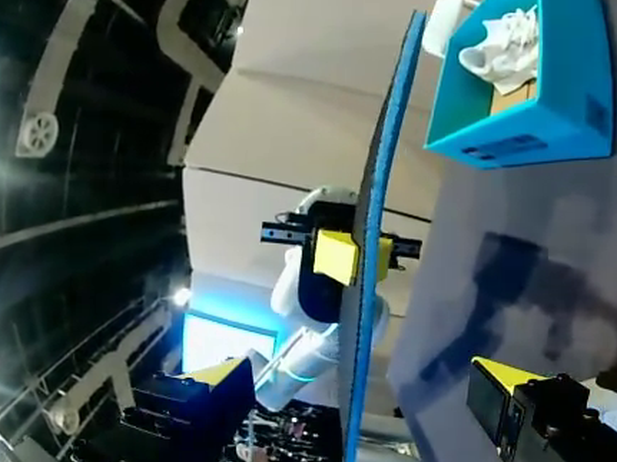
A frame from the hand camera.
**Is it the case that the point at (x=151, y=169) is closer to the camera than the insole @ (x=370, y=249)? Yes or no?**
no

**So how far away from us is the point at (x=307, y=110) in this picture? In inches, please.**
About 66 inches.

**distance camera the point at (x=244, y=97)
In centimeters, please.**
About 170 centimeters.

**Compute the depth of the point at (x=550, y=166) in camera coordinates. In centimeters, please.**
Approximately 34 centimeters.

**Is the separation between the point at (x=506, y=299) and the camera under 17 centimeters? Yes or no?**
no

